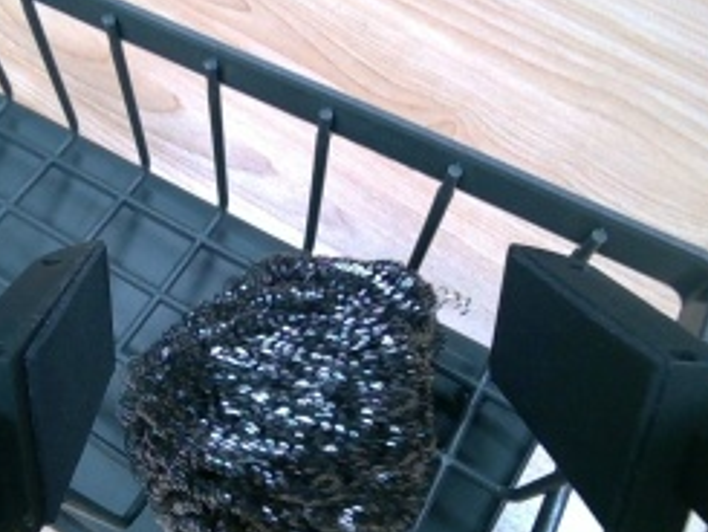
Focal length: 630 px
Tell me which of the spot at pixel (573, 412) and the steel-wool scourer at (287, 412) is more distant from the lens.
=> steel-wool scourer at (287, 412)
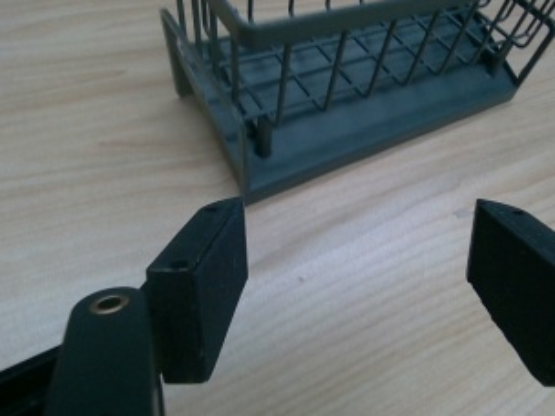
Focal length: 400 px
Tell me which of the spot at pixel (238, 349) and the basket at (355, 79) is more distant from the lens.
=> basket at (355, 79)
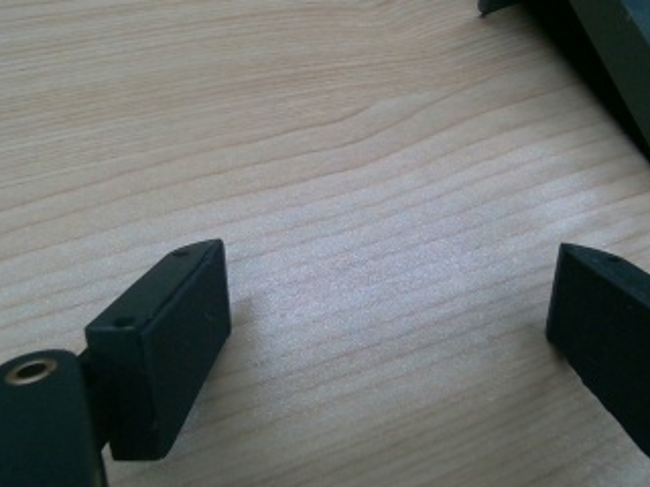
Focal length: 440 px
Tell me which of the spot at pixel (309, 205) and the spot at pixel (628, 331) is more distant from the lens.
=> spot at pixel (309, 205)
